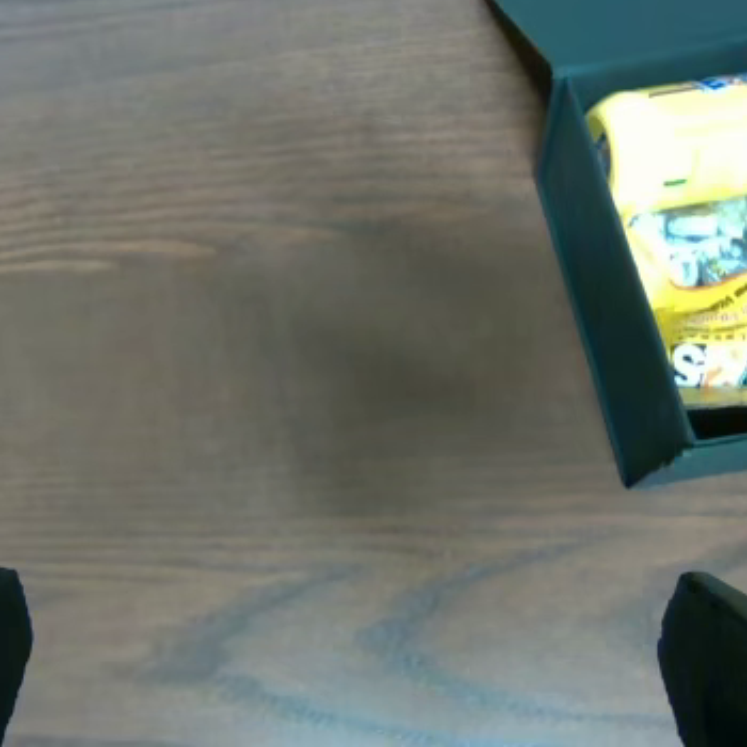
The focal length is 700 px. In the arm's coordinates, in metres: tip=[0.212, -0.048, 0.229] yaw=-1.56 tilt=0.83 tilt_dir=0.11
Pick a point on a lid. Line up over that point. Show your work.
Lid: at (592, 20)
Spot straight below the gripper: (393, 625)
Error right in the picture: about 0.109 m
Error up in the picture: about 0.286 m
Picture right, in the arm's axes = (cos(yaw), sin(yaw)) = (cos(-1.56), sin(-1.56)) = (0.011, -1.000)
Picture up, in the arm's axes = (-sin(yaw), cos(yaw)) = (1.000, 0.011)
Move = error right * picture right + error up * picture up = 0.109 * (0.011, -1.000) + 0.286 * (1.000, 0.011) = (0.287, -0.106) m
New position = tip + move = (0.212, -0.048) + (0.287, -0.106) = (0.499, -0.154) m
Distance to move = sqrt(0.287^2 + (-0.106)^2) = 0.306 m
Already lined up (within 0.02 m)? 0.306 >= 0.02, so no
